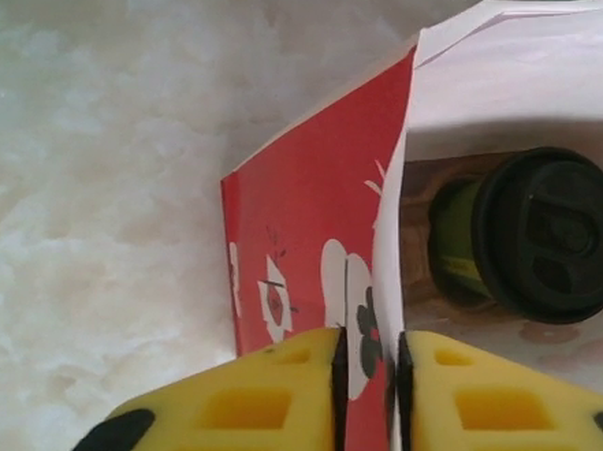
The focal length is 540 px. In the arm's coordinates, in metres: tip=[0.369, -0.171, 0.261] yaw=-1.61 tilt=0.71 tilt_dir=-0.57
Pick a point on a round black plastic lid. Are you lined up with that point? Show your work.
Round black plastic lid: at (553, 237)
Spot straight below the gripper: (206, 270)
Offset right in the image: about 0.146 m
Offset up in the image: about 0.021 m
Image right, in the arm's axes = (cos(yaw), sin(yaw)) = (cos(-1.61), sin(-1.61)) = (-0.039, -0.999)
Image up, in the arm's axes = (-sin(yaw), cos(yaw)) = (0.999, -0.039)
Move = offset right * image right + offset up * image up = 0.146 * (-0.039, -0.999) + 0.021 * (0.999, -0.039) = (0.015, -0.147) m
Goal = tip + move = (0.369, -0.171) + (0.015, -0.147) = (0.384, -0.318) m
Length of the move = sqrt(0.015^2 + (-0.147)^2) = 0.148 m
Lined up (within 0.02 m)? 0.148 >= 0.02, so no
